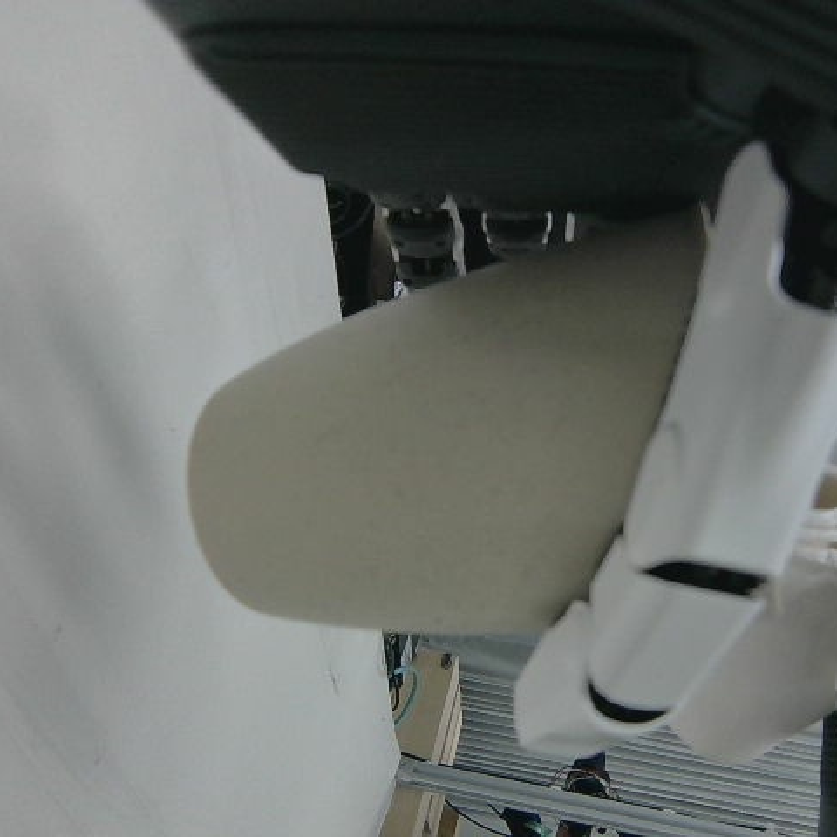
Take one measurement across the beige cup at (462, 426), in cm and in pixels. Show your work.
True size ≈ 5.4 cm
Edge pixels: (423, 292), (523, 631)
Size in the image = √((523 - 423)² + (631 - 292)²) = 353 px
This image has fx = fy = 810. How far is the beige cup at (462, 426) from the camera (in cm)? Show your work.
Depth = focal length × true size / size in the image = 810 × 5.4 / 353 = 12.4 cm
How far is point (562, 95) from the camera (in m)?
0.075
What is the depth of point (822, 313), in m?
0.074
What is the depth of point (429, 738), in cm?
133.8
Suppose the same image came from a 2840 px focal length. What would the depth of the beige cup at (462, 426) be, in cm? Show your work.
Depth = focal length × true size / size in the image = 2840 × 5.4 / 353 = 43.4 cm
